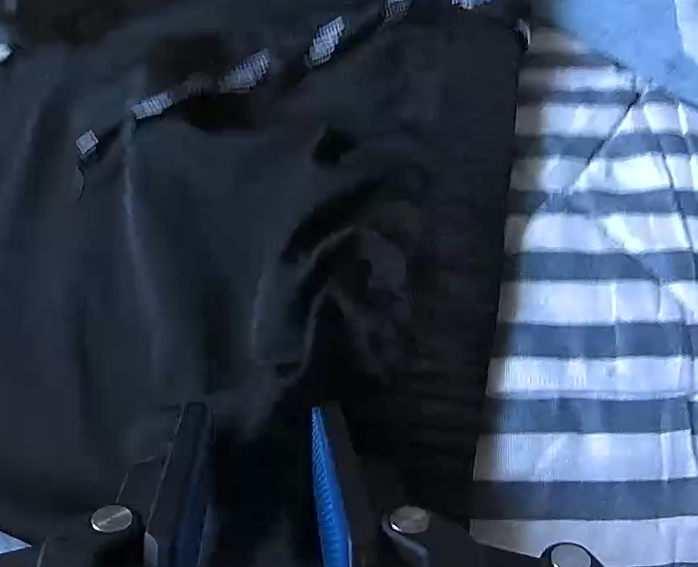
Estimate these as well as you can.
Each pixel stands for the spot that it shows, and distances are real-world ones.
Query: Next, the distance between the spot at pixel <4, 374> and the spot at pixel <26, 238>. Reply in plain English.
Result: Straight-line distance, the spot at pixel <4, 374> to the spot at pixel <26, 238>: 0.061 meters.
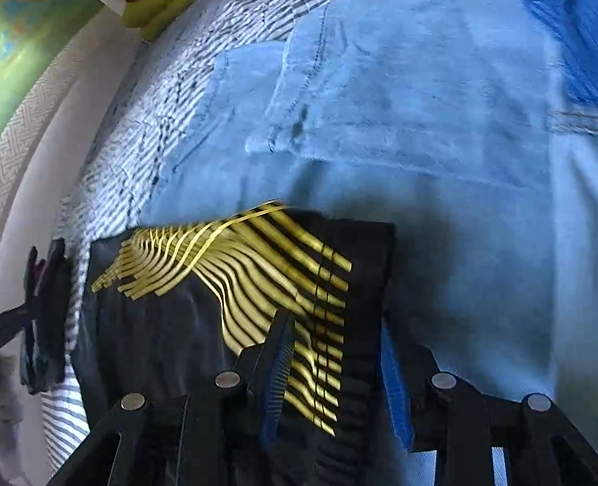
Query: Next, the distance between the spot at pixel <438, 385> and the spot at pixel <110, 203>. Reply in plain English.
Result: Straight-line distance, the spot at pixel <438, 385> to the spot at pixel <110, 203>: 0.508 meters.
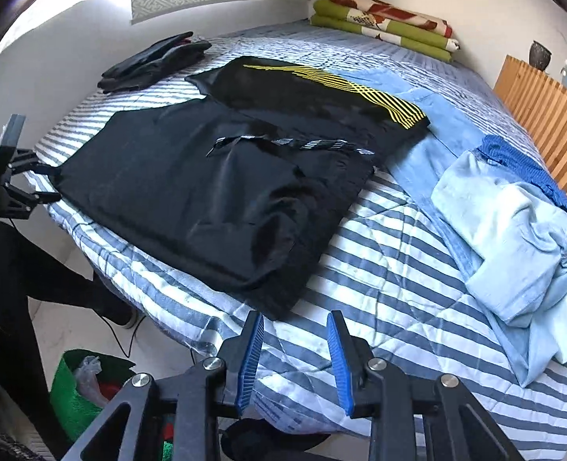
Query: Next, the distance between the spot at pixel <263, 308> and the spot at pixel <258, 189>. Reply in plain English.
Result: Straight-line distance, the spot at pixel <263, 308> to the spot at pixel <258, 189>: 0.106 meters.
